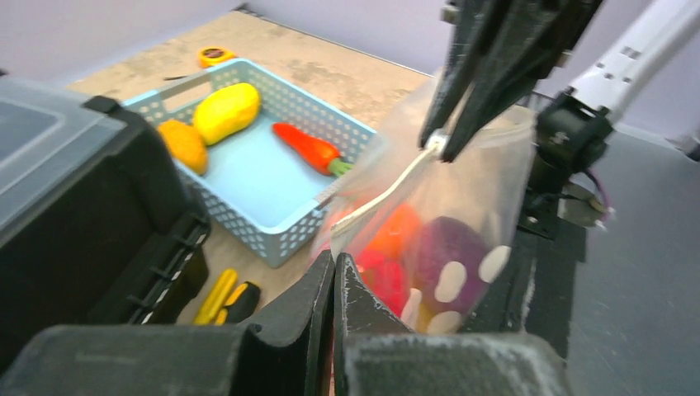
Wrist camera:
depth of the carrot near (309,148)

It's about 0.507 meters away.

Could you estimate how far pixel (253,17) is from the camera?

Depth: 0.847 meters.

How far back is pixel (363,62) relative to pixel (286,275), as seen by the camera?

Something like 0.352 meters.

How far away does pixel (202,305) sit from the point where this was shot?

Somewhere near 0.355 meters.

Checking: how far is pixel (544,73) from my camera right now?

That's 0.199 meters.

